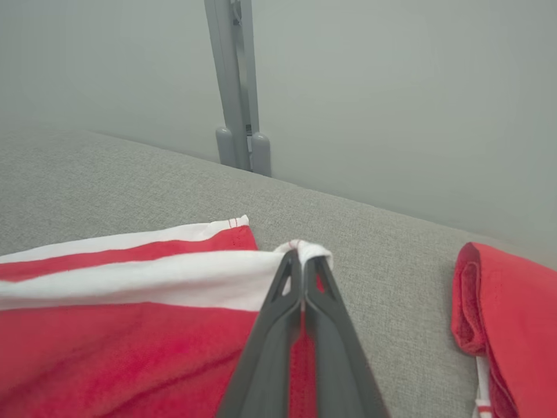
camera depth of the point at <219, 186>: 31.3 centimeters
measured distance the point at <173, 196> to the point at <481, 366>: 29.5 centimeters
the point at <48, 175> range from camera: 32.3 centimeters
farther object (the point at <456, 363> | the point at <122, 220>): The point at <122, 220>
the point at <208, 184> observed depth: 31.4 centimeters
depth to the point at <481, 366>: 16.9 centimeters
camera depth of the point at <173, 196>: 29.6 centimeters
